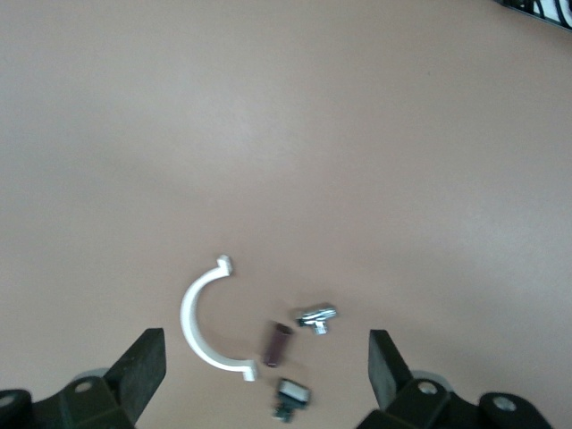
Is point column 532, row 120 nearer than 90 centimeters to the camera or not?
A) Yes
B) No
A
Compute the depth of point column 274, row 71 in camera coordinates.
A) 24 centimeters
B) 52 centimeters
B
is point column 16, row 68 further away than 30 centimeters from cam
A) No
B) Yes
B
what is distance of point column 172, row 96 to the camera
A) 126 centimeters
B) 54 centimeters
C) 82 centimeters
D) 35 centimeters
B
